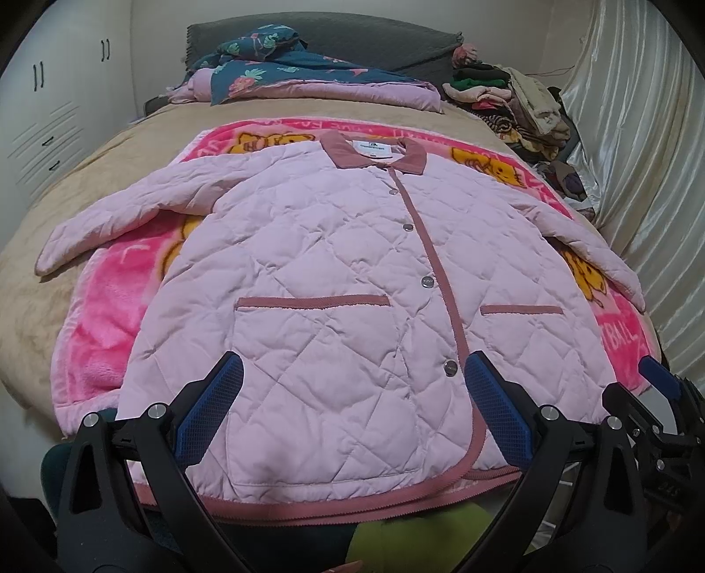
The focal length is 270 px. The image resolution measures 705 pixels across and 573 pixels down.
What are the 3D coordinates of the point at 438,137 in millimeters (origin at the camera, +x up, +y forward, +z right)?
(478, 785, 290)

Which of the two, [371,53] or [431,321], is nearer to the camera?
[431,321]

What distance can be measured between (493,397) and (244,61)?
5.782 feet

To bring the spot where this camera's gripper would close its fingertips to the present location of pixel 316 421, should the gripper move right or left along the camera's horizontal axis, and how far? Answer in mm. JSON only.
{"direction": "left", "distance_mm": 25}

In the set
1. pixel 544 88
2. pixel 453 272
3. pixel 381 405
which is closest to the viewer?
pixel 381 405

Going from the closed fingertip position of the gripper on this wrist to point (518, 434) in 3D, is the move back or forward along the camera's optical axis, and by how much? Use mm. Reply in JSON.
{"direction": "back", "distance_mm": 70}

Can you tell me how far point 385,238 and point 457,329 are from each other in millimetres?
142

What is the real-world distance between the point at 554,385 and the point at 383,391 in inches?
7.37

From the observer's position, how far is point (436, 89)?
47.29 inches

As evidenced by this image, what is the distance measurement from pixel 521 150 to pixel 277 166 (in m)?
1.808

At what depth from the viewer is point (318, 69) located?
1161mm

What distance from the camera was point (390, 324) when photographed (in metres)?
0.240

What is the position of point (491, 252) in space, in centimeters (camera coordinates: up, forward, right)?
(3.8, 34.3, 19.7)

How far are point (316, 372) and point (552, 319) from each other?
0.929ft

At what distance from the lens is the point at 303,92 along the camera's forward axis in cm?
108.7

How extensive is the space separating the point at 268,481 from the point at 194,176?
17.78 inches

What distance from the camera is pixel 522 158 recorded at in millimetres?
1504

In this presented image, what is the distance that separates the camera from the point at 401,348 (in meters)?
0.226

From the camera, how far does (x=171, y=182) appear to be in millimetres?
374

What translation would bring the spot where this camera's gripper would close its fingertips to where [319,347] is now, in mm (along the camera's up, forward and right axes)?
(-21, 85, -26)

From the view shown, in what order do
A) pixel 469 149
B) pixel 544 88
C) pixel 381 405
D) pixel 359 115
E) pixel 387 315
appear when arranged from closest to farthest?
pixel 381 405 → pixel 387 315 → pixel 469 149 → pixel 359 115 → pixel 544 88

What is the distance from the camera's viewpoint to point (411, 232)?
1.126 ft

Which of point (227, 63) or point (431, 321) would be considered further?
point (227, 63)

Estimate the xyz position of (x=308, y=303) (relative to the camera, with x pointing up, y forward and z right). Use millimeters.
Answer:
(-22, 244, -39)

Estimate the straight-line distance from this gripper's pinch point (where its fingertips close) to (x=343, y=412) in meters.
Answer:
0.083

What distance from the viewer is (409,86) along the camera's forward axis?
116.4cm

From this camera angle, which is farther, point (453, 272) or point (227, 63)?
point (227, 63)
